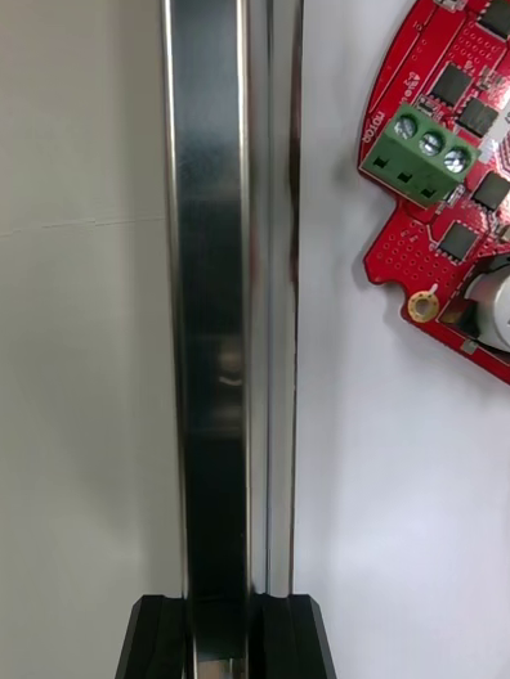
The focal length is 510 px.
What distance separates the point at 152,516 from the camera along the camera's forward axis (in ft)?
0.36

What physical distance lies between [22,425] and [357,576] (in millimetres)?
83

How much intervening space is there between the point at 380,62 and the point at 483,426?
77 mm

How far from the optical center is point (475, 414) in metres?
0.11

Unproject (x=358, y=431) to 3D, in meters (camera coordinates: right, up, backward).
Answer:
(0.022, -0.020, -0.110)

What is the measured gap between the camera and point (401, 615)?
0.12 meters

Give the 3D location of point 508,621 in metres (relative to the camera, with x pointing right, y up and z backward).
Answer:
(0.063, -0.070, -0.125)

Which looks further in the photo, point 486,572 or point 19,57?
point 486,572

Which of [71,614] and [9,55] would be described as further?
[71,614]

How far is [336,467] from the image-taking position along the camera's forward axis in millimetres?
111

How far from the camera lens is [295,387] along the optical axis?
4.18 inches

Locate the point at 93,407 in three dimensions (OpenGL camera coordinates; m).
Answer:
(-0.034, -0.014, -0.104)

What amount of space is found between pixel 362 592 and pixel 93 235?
100mm

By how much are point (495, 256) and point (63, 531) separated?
10.8 centimetres

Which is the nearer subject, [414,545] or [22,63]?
[22,63]

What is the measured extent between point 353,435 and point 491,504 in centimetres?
3.8

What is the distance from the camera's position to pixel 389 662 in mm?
124

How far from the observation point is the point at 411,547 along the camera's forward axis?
0.384 ft

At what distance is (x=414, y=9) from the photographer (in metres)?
0.10

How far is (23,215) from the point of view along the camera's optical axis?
9.7 centimetres

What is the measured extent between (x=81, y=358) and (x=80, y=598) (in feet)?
0.19
